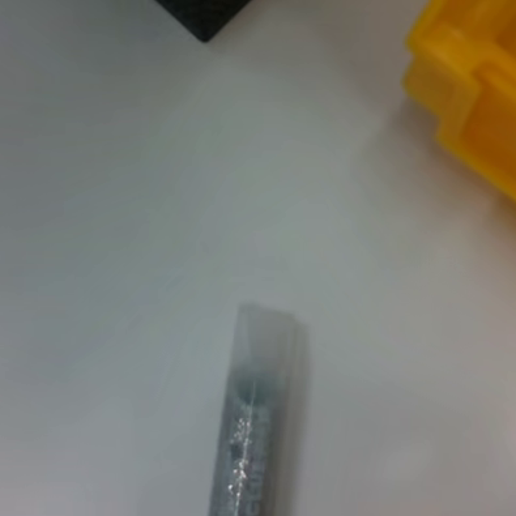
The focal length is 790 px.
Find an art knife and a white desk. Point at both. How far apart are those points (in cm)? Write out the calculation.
Art knife: at (255, 440), depth ≈ 18.5 cm
White desk: at (12, 244), depth ≈ 20.4 cm
Offset in the image plane ≈ 7.7 cm
Depth offset = 20.4 − 18.5 = 1.9 cm
Straight-line distance = √(offset in the image plane² + depth offset²) = √(7.7² + 1.9²) = 7.9 cm
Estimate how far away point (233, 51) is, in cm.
21.3
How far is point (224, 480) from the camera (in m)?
0.185
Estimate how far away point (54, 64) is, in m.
0.213
